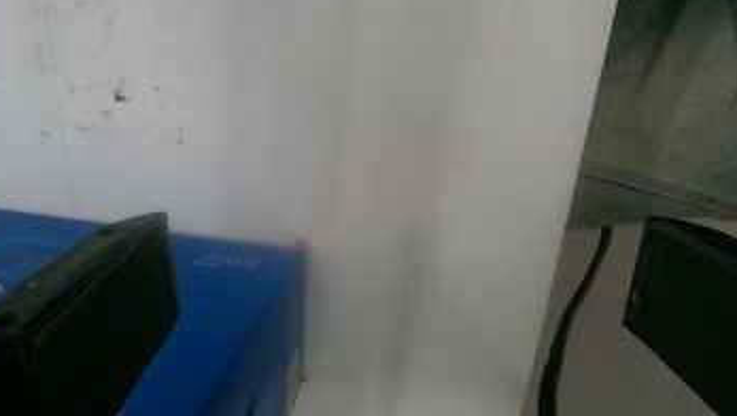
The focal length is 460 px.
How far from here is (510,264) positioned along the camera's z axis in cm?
26.3

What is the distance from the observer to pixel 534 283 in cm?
26.5

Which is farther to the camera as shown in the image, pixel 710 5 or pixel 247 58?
pixel 710 5

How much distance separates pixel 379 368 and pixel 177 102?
202 millimetres

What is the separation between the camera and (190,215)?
27.7 cm

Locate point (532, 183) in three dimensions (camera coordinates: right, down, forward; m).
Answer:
(0.087, -0.013, 0.249)

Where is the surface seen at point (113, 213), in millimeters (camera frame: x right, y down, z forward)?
(-160, 3, 283)

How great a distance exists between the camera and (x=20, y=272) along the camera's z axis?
0.213 m

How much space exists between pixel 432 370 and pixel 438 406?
2.8 centimetres

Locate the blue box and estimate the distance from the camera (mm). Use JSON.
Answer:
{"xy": [232, 317], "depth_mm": 200}

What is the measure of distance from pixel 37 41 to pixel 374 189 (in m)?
0.210

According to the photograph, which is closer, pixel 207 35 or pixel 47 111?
pixel 207 35

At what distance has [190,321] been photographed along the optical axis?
0.640 ft

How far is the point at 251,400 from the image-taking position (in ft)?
0.639

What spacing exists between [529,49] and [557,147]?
52 millimetres

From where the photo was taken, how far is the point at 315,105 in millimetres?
249

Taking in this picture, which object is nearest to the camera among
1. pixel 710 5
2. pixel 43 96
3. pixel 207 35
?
pixel 207 35

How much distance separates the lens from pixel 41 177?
11.07 inches
